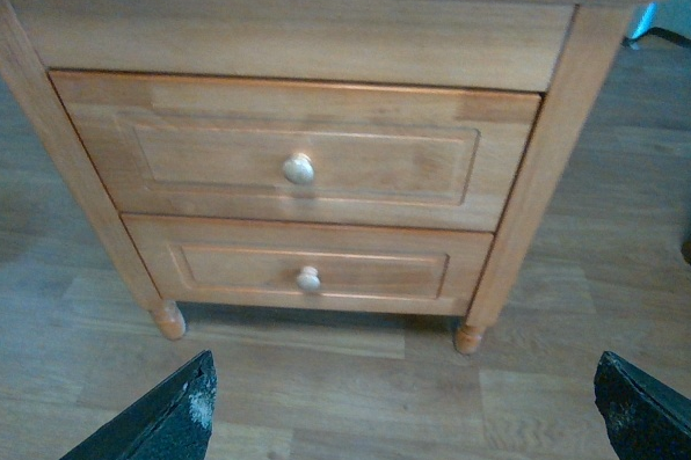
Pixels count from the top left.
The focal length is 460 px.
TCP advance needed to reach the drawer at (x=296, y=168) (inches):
11.4
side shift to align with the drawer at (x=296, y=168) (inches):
2.4 to the left
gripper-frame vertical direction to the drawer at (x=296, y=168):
down
